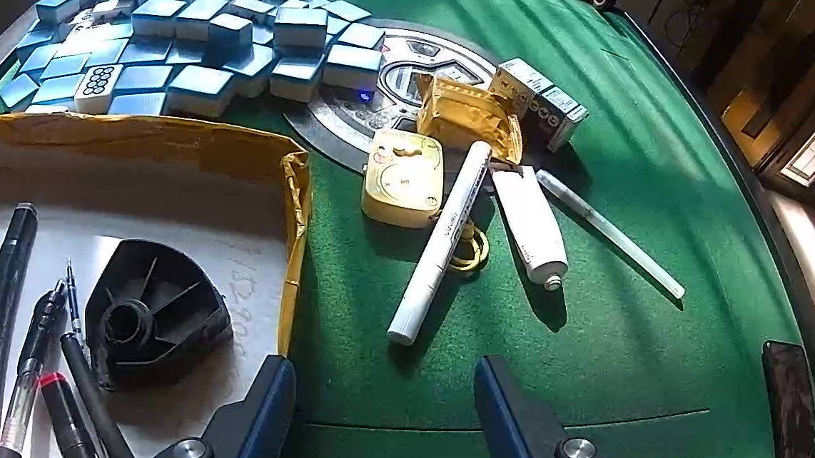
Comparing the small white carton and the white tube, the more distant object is the small white carton.
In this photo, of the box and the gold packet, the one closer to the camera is the box.
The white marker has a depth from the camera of 23 centimetres.
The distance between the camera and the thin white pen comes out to 28 centimetres.
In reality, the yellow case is 5 centimetres wide.
